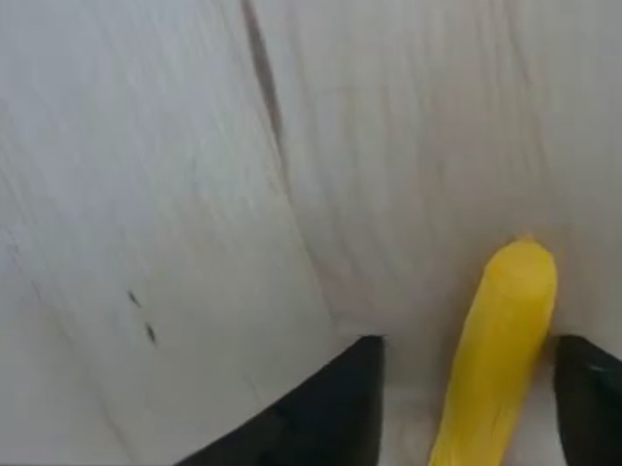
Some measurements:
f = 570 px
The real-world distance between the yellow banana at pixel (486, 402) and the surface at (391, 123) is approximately 5.0 cm.
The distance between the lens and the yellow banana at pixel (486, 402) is 9.3 cm.
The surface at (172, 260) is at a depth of 10.4 cm.
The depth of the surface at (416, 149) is 9.3 cm.
